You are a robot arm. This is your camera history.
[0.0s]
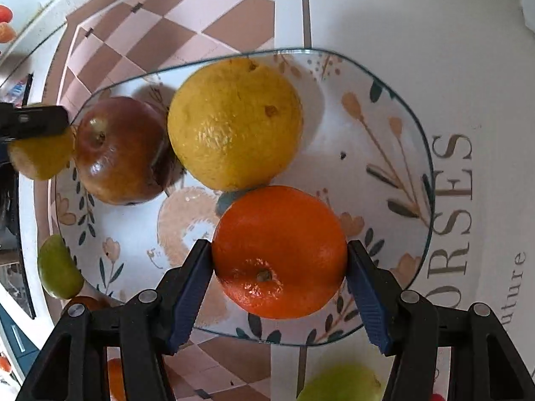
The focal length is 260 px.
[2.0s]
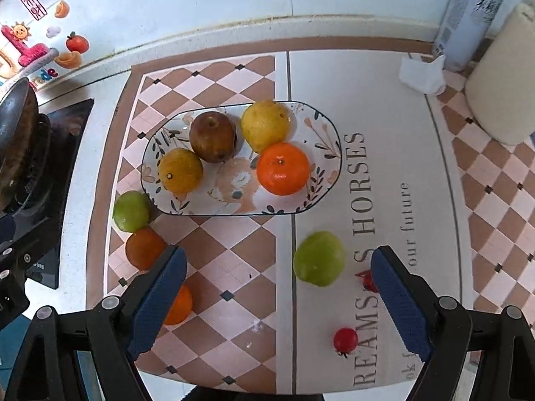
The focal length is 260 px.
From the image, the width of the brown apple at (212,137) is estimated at 6.0 cm.
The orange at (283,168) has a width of 6.2 cm.
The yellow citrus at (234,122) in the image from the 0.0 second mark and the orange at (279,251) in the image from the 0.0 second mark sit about 5.0 cm from each other.
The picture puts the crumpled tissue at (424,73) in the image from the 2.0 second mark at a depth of 36.6 cm.
